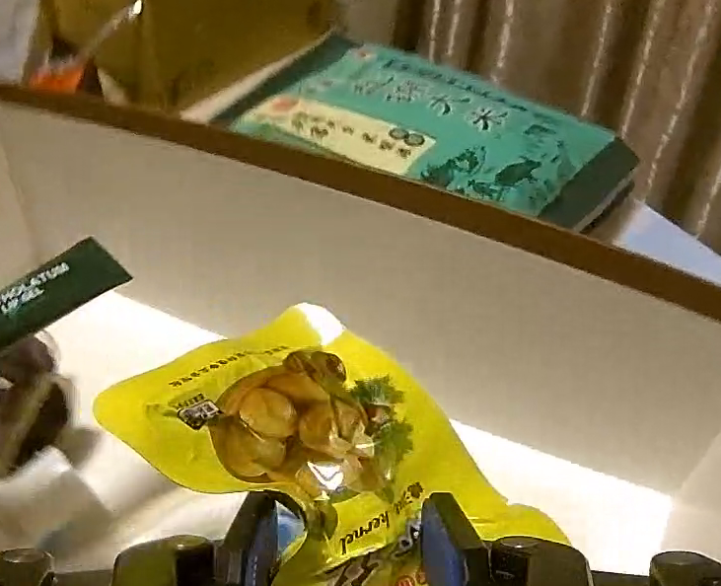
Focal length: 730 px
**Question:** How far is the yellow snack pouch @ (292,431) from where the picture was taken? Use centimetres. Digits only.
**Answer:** 13.7

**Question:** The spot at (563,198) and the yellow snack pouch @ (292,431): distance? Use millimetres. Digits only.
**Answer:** 259

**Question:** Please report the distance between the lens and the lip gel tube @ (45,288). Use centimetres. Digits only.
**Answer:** 19.8

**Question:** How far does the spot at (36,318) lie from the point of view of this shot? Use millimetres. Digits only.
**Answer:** 197

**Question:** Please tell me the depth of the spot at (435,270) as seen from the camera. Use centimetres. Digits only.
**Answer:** 25.4

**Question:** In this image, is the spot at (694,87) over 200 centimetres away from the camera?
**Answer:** No.

